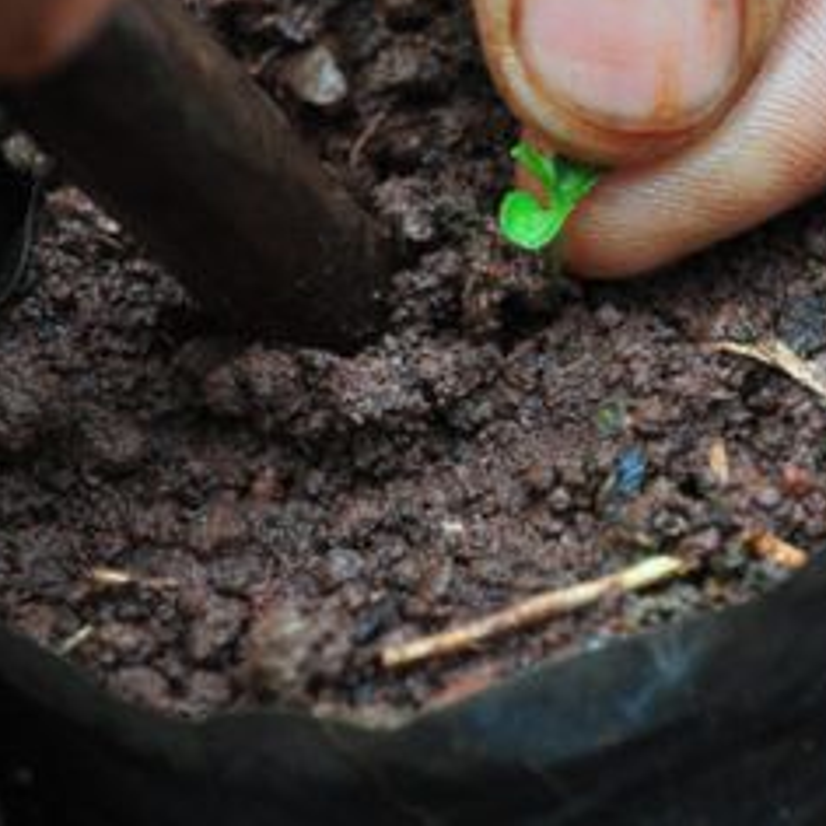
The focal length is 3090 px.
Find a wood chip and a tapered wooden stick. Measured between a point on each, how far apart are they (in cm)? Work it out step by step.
Wood chip: pixel (533, 610), depth ≈ 22.7 cm
Tapered wooden stick: pixel (208, 176), depth ≈ 21.7 cm
Offset across the image ≈ 3.9 cm
Depth offset = 22.7 - 21.7 = 1.0 cm
Straight-line distance = √(offset across the image² + depth offset²) = √(3.9² + 1.0²) = 4.0 cm
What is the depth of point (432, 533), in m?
0.240
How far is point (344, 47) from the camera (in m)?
0.268
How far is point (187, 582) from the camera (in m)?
0.238
